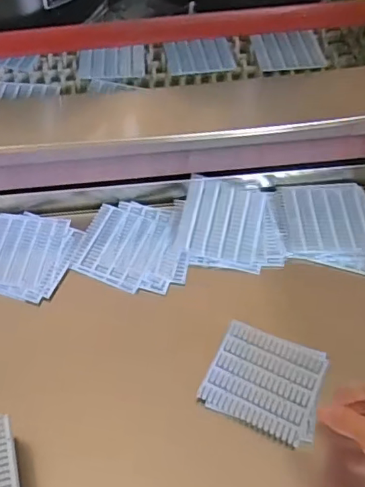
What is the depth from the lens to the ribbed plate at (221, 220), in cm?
67.0
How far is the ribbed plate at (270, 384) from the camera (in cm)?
54.6
